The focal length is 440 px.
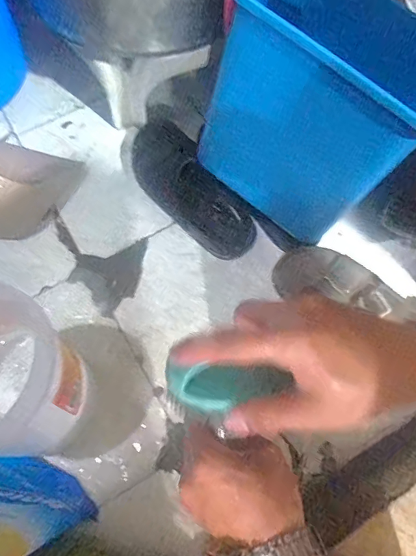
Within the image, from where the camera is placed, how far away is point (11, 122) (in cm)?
75.9

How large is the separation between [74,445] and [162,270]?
0.26 meters

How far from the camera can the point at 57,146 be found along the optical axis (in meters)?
0.75

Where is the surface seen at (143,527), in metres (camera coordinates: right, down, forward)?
(-0.079, 0.303, 0.534)

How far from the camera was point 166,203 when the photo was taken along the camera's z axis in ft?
2.25

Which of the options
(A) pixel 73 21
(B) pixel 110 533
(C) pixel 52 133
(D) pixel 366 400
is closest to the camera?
(D) pixel 366 400

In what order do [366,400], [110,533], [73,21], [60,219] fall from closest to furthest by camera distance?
[366,400] < [110,533] < [73,21] < [60,219]

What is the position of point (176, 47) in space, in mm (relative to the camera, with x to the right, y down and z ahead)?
(-44, -320, 612)

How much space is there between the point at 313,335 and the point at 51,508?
1.175 feet

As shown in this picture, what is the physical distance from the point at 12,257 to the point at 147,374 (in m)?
0.26

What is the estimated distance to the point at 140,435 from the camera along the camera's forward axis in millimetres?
565

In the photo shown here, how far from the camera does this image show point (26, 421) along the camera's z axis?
0.53 meters

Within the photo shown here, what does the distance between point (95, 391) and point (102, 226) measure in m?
0.25

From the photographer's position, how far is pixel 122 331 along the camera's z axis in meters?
0.62

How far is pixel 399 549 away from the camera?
474mm

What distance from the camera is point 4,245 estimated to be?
0.65 metres

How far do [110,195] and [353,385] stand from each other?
54.2 centimetres

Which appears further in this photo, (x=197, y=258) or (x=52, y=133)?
(x=52, y=133)

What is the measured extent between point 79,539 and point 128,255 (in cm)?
37.1

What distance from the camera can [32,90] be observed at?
78.3cm

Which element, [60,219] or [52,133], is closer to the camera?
[60,219]

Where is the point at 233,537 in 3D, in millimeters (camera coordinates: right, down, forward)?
(17, 171, 290)

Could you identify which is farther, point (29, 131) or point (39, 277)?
point (29, 131)
